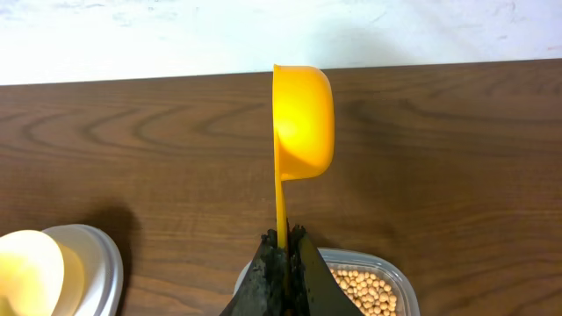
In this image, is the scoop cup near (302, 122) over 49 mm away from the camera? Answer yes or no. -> yes
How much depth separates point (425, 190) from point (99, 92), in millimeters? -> 139 mm
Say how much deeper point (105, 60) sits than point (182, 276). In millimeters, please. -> 119 mm
